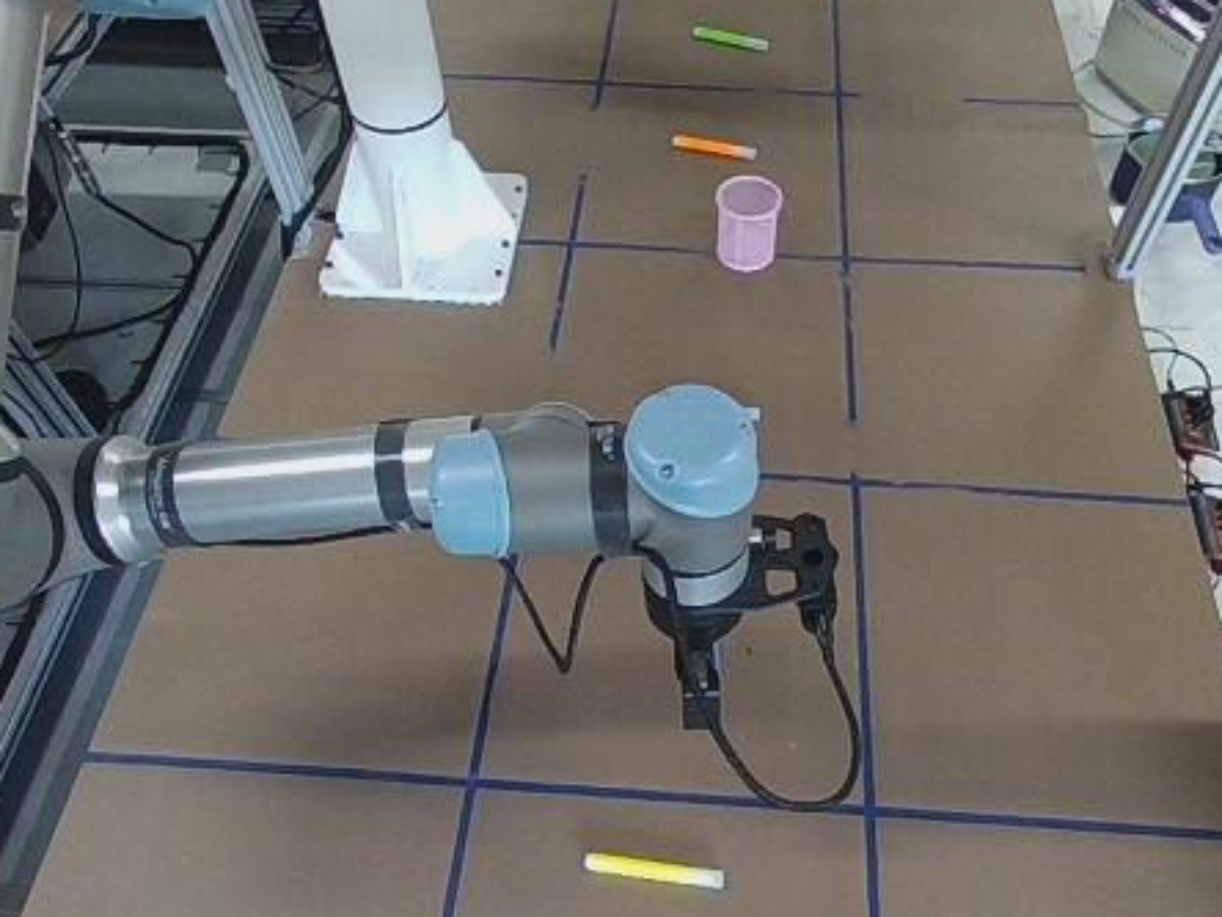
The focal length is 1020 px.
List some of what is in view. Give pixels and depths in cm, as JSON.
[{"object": "yellow highlighter pen", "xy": [612, 866], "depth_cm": 97.0}, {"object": "orange highlighter pen", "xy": [683, 141], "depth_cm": 161.3}, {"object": "silver toaster", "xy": [1157, 15], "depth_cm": 176.9}, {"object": "pink mesh pen holder", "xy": [747, 227], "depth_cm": 141.8}, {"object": "blue pot with lid", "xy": [1212, 166], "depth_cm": 163.8}, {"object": "orange black power strip", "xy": [1220, 513], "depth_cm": 129.0}]
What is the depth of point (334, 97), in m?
1.31
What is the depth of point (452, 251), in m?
1.45
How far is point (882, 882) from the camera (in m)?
0.97
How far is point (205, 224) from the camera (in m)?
2.62
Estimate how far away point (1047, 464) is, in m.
1.26
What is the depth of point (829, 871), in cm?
97.6
